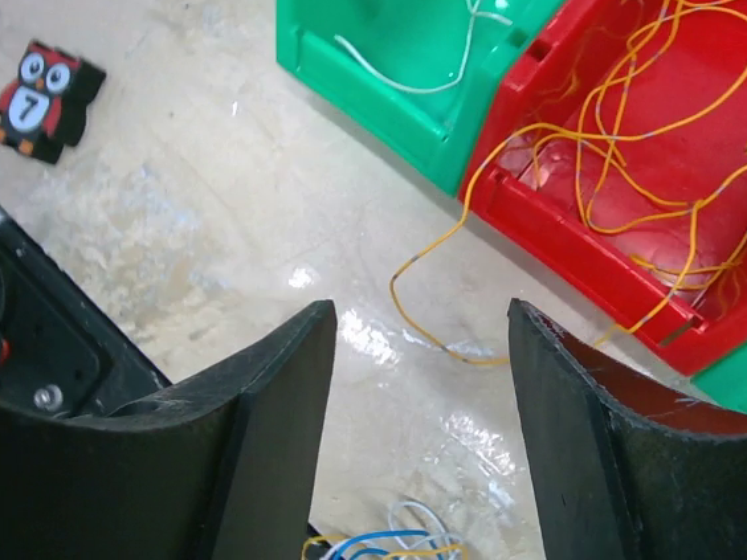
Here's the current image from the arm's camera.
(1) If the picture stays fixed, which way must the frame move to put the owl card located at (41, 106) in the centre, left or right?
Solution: Left
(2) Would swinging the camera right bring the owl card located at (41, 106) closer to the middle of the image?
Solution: No
